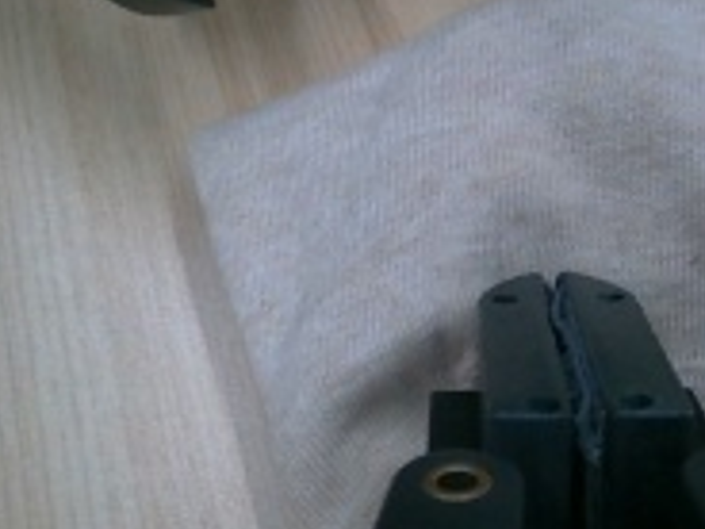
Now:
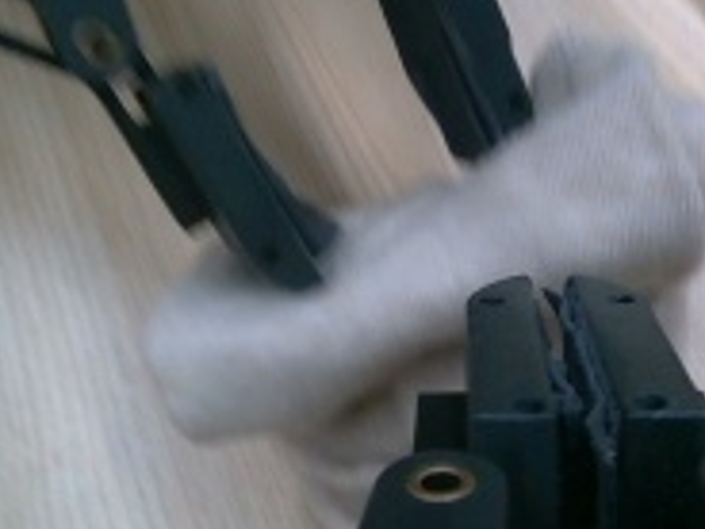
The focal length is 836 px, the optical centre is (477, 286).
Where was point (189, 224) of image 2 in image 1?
moved
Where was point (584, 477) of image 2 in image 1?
on the gripper
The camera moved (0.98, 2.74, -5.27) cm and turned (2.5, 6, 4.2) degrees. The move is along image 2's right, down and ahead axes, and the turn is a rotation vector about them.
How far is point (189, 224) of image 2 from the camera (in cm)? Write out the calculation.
In image 1: it moved, so can't triangulate
Depth ≈ 11.8 cm
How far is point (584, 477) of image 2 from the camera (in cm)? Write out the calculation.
In image 1: it moves with the camera, so can't triangulate
Depth ≈ 7.2 cm
